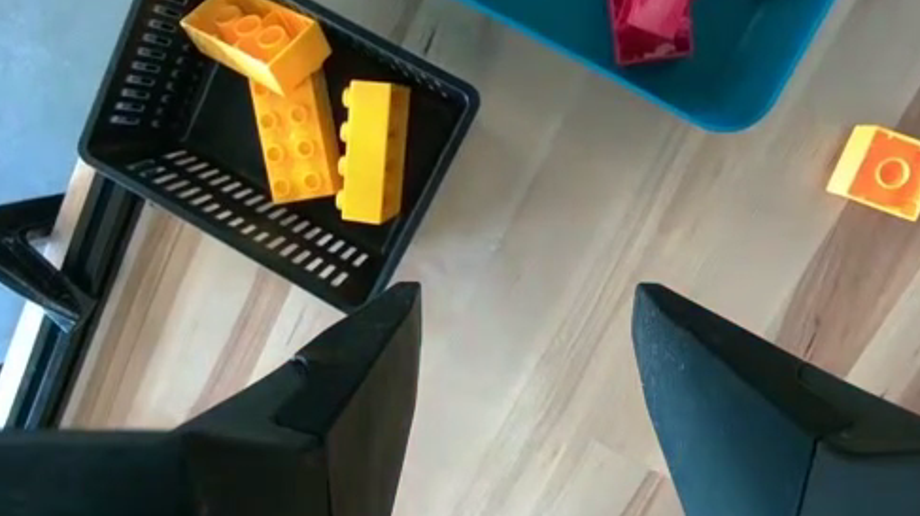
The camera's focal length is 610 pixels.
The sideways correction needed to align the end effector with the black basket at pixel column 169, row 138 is 173 mm left.
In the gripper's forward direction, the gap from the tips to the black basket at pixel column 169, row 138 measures 211 mm.
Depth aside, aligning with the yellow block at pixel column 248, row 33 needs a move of 117 mm left and 36 mm up.
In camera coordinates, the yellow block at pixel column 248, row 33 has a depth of 276 mm.
